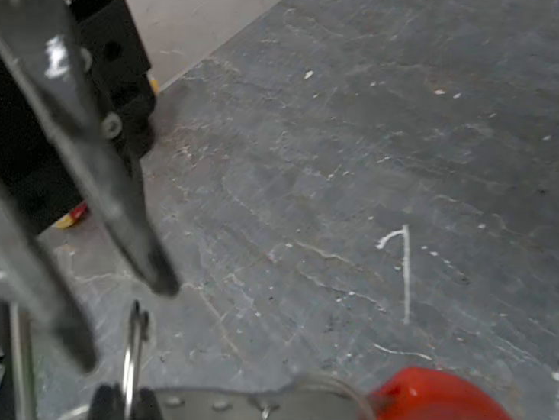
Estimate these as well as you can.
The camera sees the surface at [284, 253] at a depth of 0.45 meters.
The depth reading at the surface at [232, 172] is 0.52 meters.
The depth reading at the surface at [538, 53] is 0.47 meters.
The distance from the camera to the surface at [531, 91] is 0.45 meters.
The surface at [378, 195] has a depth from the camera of 0.45 meters.
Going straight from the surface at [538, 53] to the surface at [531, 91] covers 0.04 meters.
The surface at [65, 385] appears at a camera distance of 0.45 meters.
